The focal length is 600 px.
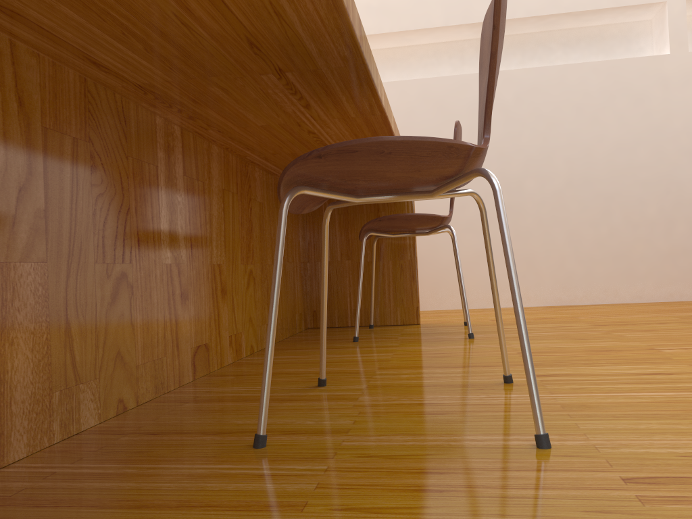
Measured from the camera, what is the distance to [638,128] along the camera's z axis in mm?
2948

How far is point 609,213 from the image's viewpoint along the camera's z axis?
9.72 ft

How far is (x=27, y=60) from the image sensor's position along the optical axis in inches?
32.8

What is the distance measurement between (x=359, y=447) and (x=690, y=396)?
22.2 inches

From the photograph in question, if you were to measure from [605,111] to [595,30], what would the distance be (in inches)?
21.0

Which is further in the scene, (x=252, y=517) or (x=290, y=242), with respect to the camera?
(x=290, y=242)

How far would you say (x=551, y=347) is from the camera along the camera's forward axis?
62.0 inches

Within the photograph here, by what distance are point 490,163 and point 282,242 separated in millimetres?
2428

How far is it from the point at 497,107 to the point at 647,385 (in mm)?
2257

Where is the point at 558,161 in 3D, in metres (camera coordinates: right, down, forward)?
(1.07, -0.49, 3.01)

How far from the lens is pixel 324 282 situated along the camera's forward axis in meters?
1.15

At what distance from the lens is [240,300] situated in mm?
1648

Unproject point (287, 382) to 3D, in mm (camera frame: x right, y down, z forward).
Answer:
(-122, 255, 1247)

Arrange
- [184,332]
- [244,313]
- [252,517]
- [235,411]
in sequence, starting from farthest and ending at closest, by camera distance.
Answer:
[244,313] → [184,332] → [235,411] → [252,517]

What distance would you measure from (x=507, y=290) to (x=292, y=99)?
7.09 ft

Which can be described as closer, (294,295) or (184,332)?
(184,332)

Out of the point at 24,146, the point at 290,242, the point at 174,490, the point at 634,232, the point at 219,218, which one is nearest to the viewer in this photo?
the point at 174,490

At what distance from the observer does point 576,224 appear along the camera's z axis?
299 cm

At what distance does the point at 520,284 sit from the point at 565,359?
1706 millimetres

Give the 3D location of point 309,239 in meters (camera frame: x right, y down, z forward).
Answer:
(-0.15, -0.08, 2.43)

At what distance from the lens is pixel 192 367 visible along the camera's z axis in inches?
51.9

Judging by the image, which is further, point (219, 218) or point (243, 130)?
point (219, 218)

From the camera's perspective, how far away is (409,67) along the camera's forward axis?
3353mm
